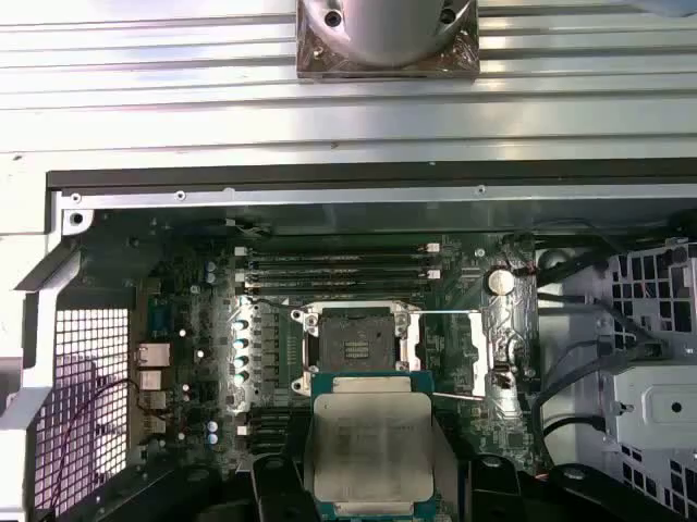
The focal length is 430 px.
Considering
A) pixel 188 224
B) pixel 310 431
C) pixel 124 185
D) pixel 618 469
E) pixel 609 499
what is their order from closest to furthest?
pixel 609 499 < pixel 310 431 < pixel 124 185 < pixel 188 224 < pixel 618 469

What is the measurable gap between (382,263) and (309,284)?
6.0 centimetres

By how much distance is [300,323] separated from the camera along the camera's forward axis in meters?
0.340

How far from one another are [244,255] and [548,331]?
25.1 cm

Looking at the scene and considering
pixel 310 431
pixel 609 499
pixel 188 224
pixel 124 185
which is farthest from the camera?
pixel 188 224

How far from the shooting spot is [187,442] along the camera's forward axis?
333 mm

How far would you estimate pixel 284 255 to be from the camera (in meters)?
0.344

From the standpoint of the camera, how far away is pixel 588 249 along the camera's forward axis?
0.355m

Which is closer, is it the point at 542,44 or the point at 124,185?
the point at 124,185

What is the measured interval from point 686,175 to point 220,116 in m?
0.336

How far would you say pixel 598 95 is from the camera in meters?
0.374

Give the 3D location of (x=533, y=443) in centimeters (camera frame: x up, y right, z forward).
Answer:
(-13.7, 14.4, 33.1)

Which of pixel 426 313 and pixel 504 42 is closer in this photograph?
pixel 426 313

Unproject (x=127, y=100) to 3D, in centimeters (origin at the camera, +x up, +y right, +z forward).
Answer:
(14.6, -19.2, 37.7)

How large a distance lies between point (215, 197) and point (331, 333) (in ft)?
0.555

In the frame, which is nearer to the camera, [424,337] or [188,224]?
[188,224]

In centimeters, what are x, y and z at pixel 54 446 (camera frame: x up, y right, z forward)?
(-9.7, -15.7, 23.0)

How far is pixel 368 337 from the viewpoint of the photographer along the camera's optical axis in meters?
0.336

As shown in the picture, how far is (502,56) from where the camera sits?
38.1 centimetres

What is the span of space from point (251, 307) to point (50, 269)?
0.498 ft

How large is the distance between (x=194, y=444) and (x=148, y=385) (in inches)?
2.42

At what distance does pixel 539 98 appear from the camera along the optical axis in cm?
37.5

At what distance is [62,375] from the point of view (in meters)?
0.237
